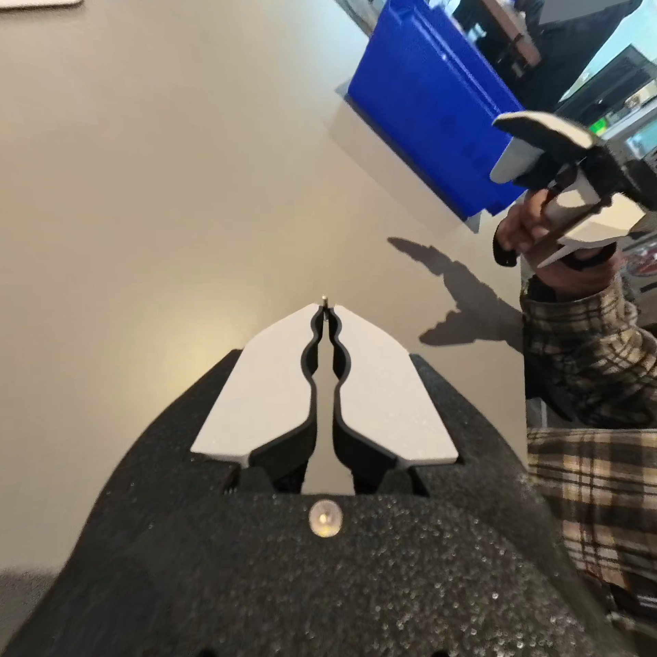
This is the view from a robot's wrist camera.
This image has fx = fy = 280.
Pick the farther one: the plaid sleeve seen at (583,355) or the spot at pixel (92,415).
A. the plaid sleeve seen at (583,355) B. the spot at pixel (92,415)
A.
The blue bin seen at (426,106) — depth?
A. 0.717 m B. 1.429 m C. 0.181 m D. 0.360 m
D.
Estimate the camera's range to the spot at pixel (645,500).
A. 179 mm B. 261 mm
B.
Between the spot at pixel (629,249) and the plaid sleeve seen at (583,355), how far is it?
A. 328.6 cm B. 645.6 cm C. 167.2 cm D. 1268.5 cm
A.
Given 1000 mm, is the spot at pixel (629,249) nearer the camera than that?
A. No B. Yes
A.
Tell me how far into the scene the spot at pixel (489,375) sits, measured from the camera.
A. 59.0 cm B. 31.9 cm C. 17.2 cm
B.
